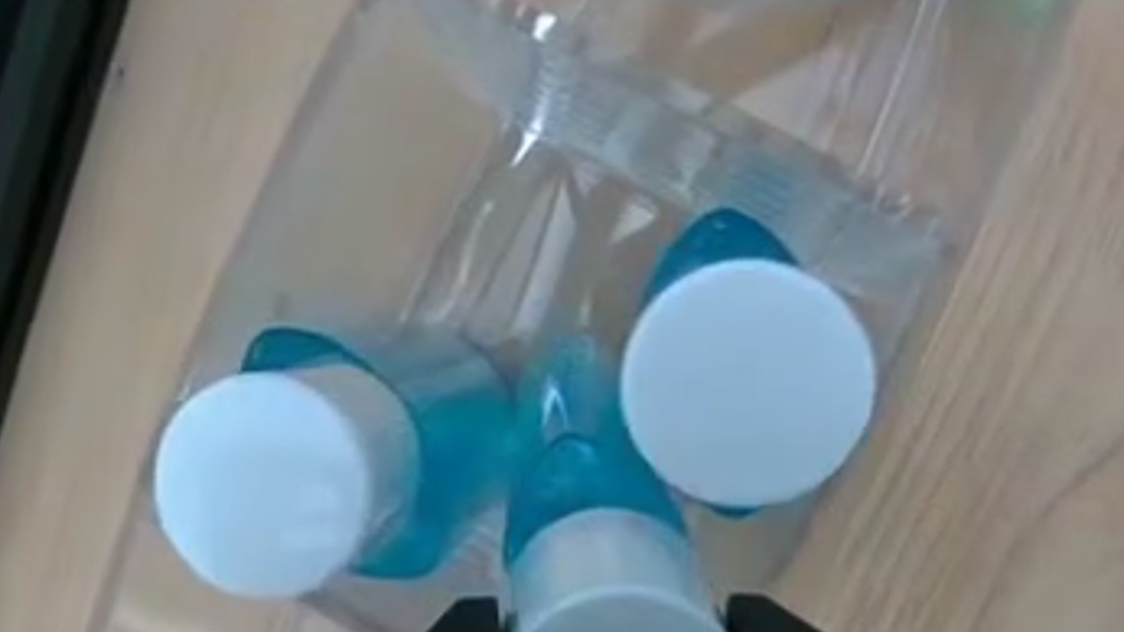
(1) For this image, determine the depth of the white cap @ <747, 359>.
Solution: That's 3.4 inches.
(2) Measure the width of the white cap @ <747, 359> from the image.
Solution: Somewhere near 0.8 inches.
